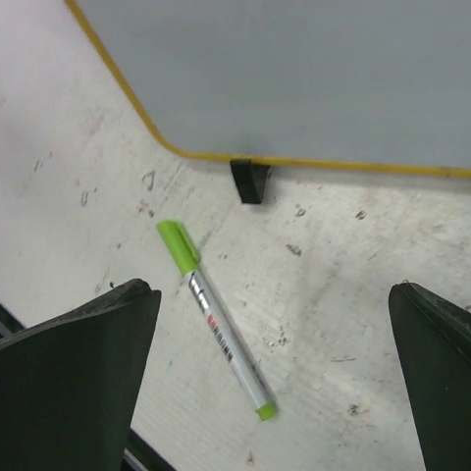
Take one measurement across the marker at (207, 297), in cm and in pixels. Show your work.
Real span: about 14.2 cm
Opposite edges: (166, 220), (271, 417)
Span in the image = sqrt((271 - 166)^2 + (417 - 220)^2) = 223 px
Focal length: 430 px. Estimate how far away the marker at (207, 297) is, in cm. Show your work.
Depth = focal length * real span / span in the image = 430 * 14.2 / 223 = 27.4 cm
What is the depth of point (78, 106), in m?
0.342
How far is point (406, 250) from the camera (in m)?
0.236
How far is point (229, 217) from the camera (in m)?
0.278
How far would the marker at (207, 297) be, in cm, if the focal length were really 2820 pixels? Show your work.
Depth = focal length * real span / span in the image = 2820 * 14.2 / 223 = 179.6 cm
